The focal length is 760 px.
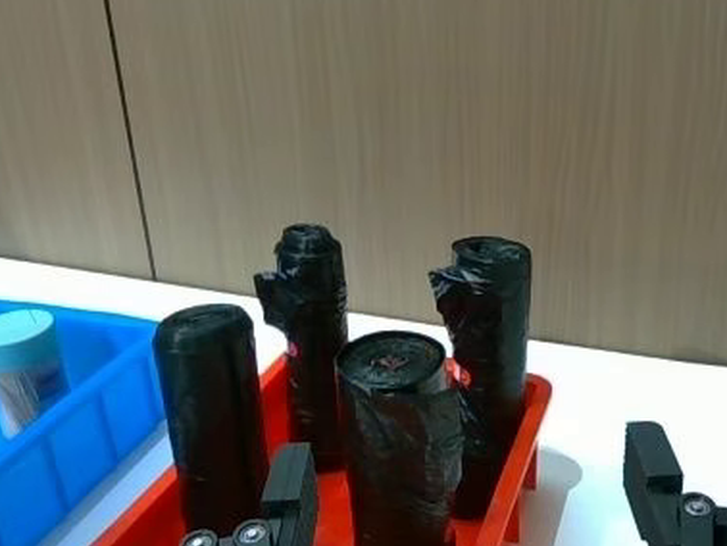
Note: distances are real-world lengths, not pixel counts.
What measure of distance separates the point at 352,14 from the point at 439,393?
0.39 m

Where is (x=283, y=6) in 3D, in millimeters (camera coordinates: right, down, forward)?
(-65, -218, 616)

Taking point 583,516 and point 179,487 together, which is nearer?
point 179,487

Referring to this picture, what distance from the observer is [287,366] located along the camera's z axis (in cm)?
48.7

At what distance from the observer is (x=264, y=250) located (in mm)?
729

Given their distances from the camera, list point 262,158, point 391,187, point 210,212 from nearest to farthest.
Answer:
point 391,187 → point 262,158 → point 210,212

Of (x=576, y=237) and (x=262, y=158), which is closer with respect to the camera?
(x=576, y=237)

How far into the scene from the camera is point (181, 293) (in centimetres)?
77.6

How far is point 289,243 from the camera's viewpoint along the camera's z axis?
46.0 cm

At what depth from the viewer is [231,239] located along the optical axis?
739mm

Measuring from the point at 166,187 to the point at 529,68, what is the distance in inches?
14.68

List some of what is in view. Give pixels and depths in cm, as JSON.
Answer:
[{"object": "blue box", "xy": [58, 466], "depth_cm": 48.0}]

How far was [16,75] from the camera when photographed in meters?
0.76

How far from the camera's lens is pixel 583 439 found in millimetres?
524

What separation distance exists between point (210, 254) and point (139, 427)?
0.793 ft

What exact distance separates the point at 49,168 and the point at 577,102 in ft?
1.75

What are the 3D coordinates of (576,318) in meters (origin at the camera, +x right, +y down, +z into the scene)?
(0.179, 0.038, 0.626)

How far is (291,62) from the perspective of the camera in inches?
25.02
